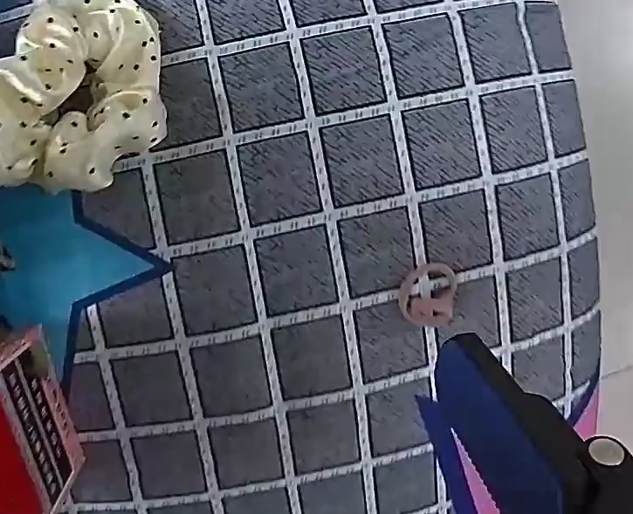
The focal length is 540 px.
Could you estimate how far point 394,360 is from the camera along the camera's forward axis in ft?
0.849

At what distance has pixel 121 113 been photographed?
0.192 metres

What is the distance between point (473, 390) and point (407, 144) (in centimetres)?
16.7

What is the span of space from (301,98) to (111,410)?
174 mm

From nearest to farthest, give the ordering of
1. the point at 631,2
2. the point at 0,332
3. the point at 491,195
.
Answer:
the point at 0,332 → the point at 491,195 → the point at 631,2

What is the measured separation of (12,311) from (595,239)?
12.03 inches

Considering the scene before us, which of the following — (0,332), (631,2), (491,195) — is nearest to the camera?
(0,332)

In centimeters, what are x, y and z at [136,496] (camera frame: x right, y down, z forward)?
(-8.6, 12.8, 24.9)

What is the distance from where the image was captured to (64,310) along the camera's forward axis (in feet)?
0.762

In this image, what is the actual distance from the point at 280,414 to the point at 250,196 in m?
0.106

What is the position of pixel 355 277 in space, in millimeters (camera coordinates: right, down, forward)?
(18, 10, 251)

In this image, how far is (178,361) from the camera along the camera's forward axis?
9.59 inches

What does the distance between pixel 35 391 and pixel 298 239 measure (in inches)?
5.34

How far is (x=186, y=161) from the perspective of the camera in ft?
0.760

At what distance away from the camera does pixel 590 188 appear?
27.0cm

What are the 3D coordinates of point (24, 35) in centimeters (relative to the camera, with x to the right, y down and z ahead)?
(-11.6, -8.9, 18.1)

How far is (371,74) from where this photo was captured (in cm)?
23.8

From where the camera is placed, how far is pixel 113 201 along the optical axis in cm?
22.9

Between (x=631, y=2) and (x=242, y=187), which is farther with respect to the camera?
(x=631, y=2)

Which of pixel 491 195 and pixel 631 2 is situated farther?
pixel 631 2

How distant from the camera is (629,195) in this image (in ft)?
3.062

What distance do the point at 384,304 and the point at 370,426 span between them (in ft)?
0.205

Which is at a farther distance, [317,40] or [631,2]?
[631,2]
